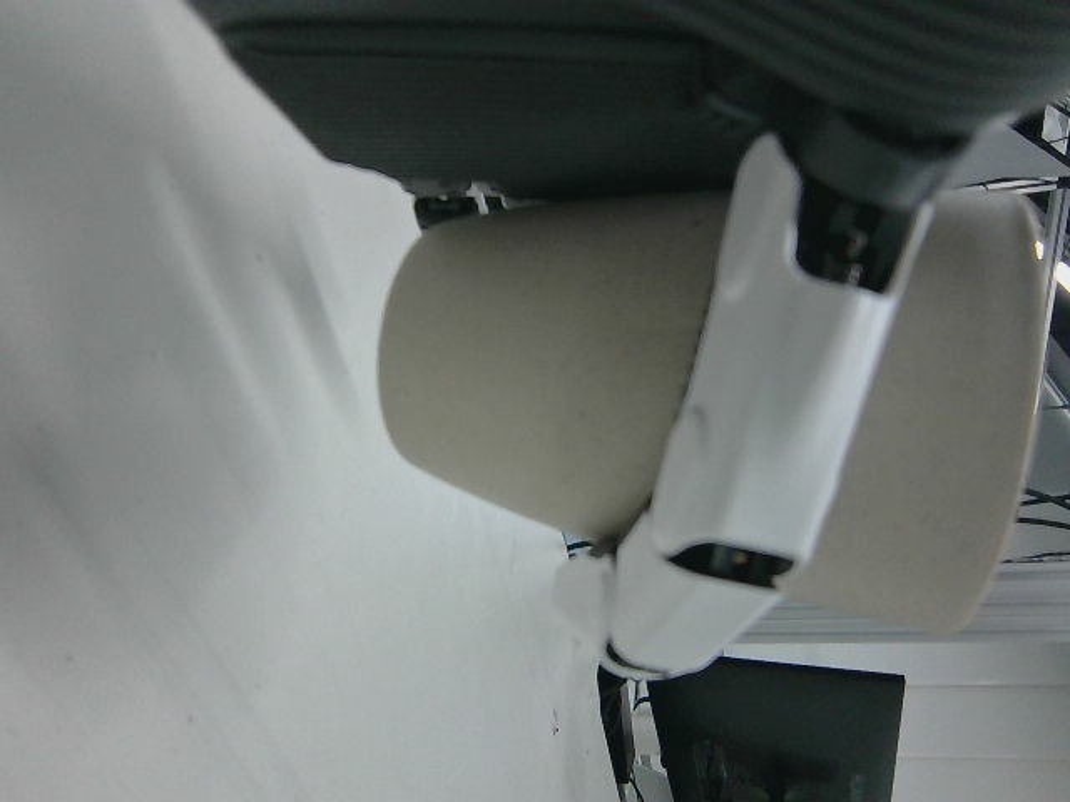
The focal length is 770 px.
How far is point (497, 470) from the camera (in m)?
0.119
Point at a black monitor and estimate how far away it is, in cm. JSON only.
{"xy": [753, 730], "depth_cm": 106.0}
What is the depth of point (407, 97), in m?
0.083
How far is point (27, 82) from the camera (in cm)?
18.0
